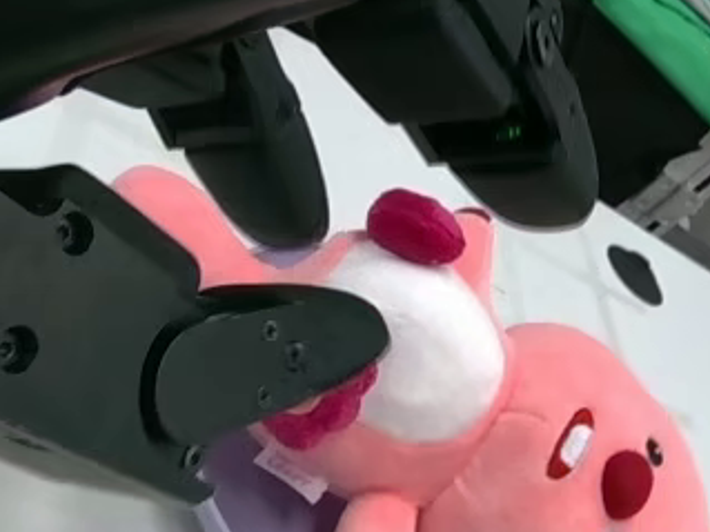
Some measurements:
Input: Is the spot at pixel (613, 47) less than 70 inches from the camera?
Output: yep
Input: Which sits closer to the camera, the spot at pixel (437, 312) or the spot at pixel (161, 250), in this frame?
Output: the spot at pixel (161, 250)
Input: What distance is the spot at pixel (508, 301) from the camera at? A rough figure will do.
Output: around 21 inches
Input: distance from camera to the spot at pixel (123, 112)? A rough figure will do.
Output: around 16 inches
Input: For this image, is the spot at pixel (617, 419) less than 6.1 inches away from the camera?
Output: nope
Input: What's the distance between the spot at pixel (437, 312) and the spot at pixel (161, 250)? A rough figure will do.
Output: around 7 inches
